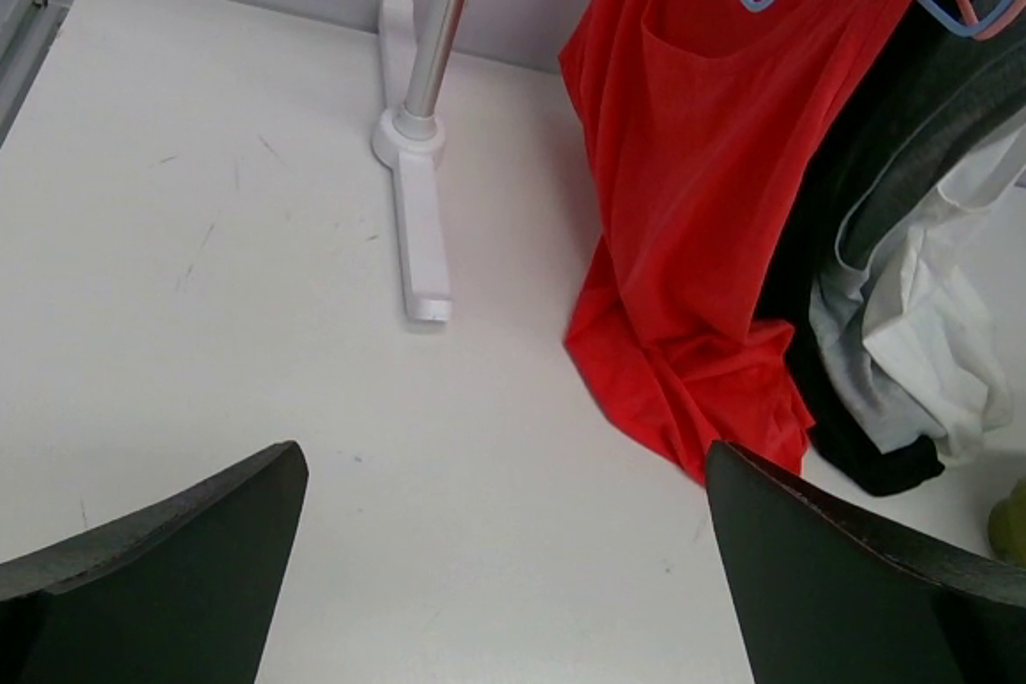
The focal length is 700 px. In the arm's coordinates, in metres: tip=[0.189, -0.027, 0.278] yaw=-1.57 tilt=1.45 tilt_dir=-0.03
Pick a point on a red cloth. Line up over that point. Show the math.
Red cloth: at (709, 99)
Where the gripper would land: (379, 665)
Gap right in the picture ≈ 0.153 m
Gap up in the picture ≈ 0.304 m
Picture right, in the arm's axes = (cos(yaw), sin(yaw)) = (cos(-1.57), sin(-1.57)) = (0.001, -1.000)
Picture up, in the arm's axes = (-sin(yaw), cos(yaw)) = (1.000, 0.001)
Move = gap right · picture right + gap up · picture up = 0.153 · (0.001, -1.000) + 0.304 · (1.000, 0.001) = (0.304, -0.153) m
Target = tip + move = (0.189, -0.027) + (0.304, -0.153) = (0.493, -0.180) m
Length of the move = √(0.304² + (-0.153)²) = 0.340 m
Lined up before the move (within 0.02 m)? 0.340 ≥ 0.02, so no
